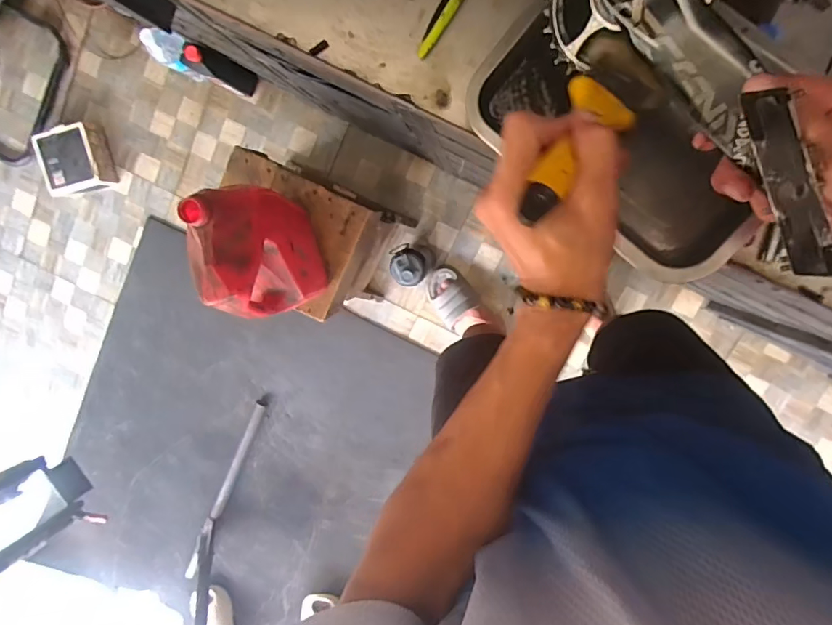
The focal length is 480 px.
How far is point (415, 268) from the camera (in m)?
1.171
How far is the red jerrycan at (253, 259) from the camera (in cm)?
82.2
